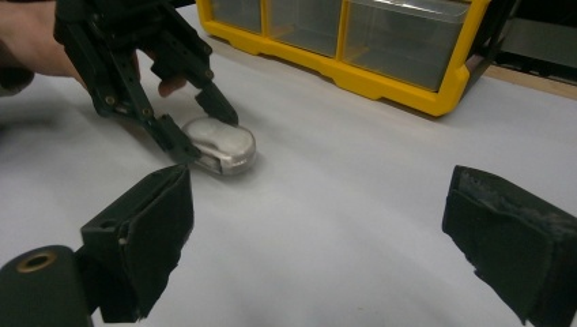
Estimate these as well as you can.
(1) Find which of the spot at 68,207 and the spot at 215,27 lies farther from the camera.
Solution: The spot at 215,27.
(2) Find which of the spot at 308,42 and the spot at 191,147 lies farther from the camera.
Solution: The spot at 308,42.
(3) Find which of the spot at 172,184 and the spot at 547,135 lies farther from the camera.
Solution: The spot at 547,135.
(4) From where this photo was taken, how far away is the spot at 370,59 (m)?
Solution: About 0.316 m.
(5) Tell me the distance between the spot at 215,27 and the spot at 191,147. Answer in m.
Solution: About 0.305 m.
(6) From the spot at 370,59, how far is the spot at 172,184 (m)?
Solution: About 0.290 m.
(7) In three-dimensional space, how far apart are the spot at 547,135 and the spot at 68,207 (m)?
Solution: About 0.414 m.
